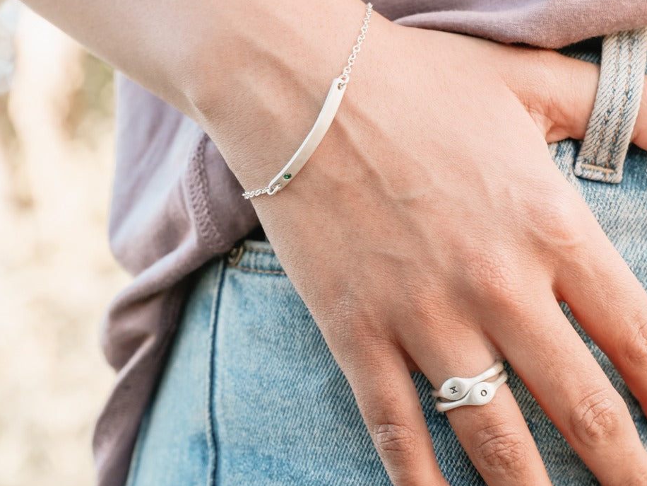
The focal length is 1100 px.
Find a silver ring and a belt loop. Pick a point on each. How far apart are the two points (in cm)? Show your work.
Silver ring: at (470, 388), depth ≈ 28.6 cm
Belt loop: at (615, 106), depth ≈ 29.8 cm
Gap in the image plane ≈ 8.6 cm
Depth gap = 29.8 - 28.6 = 1.2 cm
Distance = √(gap in the image plane² + depth gap²) = √(8.6² + 1.2²) = 8.7 cm
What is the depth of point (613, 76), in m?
0.300
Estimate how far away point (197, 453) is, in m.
0.337
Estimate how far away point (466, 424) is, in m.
0.291
